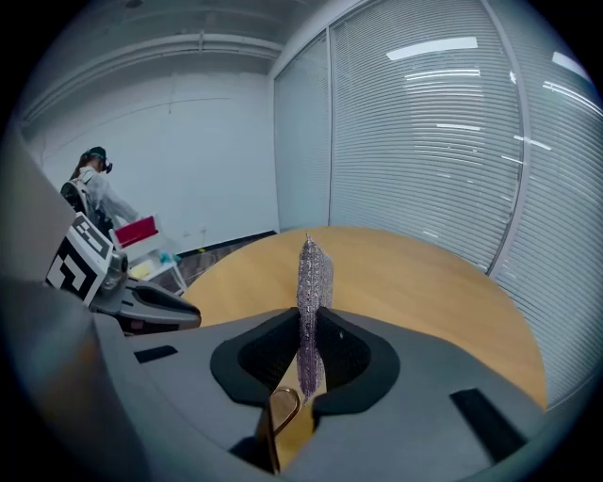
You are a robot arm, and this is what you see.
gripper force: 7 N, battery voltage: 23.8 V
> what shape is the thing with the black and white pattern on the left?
a cube
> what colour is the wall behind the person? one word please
white
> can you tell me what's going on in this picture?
a gripper is holding a thin, sparkly silvery-purple item up over a wooden table. there are big glass panels with blinds on the right, and a person wearing headgear and a backpack stands by a white cart on the left. another gripper with a black and white marker cube is also in view.
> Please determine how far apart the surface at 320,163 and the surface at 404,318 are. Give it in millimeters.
About 1105 mm, straight-line.
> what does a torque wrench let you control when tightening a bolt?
how tight the bolt gets
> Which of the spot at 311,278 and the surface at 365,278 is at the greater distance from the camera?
The surface at 365,278 is further away.
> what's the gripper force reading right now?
7 N
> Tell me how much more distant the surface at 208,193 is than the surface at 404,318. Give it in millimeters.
About 1303 mm.
